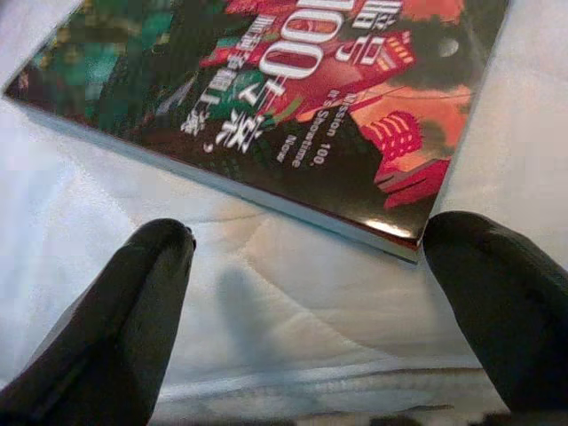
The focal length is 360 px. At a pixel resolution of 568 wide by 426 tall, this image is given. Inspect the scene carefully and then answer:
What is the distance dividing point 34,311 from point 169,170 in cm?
9.1

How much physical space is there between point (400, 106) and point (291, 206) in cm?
5.2

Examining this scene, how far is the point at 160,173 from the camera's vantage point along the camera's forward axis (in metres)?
0.16

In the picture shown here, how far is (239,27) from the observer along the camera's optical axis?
0.16m

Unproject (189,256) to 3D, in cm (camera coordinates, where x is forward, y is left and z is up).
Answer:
(9.8, 2.6, -1.2)

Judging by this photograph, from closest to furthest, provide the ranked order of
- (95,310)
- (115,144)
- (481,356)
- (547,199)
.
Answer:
(95,310) < (481,356) < (547,199) < (115,144)

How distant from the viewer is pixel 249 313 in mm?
139

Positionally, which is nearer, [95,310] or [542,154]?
[95,310]

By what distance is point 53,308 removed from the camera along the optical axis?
16.4 centimetres

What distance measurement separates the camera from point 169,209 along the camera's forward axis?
0.15m

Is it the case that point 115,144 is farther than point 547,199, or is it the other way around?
point 115,144

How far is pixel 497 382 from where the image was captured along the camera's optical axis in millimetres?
78

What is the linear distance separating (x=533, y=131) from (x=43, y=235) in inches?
8.15

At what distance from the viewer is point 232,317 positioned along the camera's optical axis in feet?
0.46

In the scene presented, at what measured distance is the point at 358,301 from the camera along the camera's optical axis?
126 mm

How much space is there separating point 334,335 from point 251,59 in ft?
0.38

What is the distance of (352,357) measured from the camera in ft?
0.41

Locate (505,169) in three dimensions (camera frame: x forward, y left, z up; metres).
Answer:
(0.123, -0.077, 0.014)

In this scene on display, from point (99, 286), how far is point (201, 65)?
0.398 feet

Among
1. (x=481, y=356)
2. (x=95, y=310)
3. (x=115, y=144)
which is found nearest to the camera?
(x=95, y=310)

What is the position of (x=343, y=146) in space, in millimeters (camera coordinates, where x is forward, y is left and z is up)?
(123, -21, 22)

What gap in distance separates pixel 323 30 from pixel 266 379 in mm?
140

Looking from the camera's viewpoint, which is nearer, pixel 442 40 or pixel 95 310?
pixel 95 310
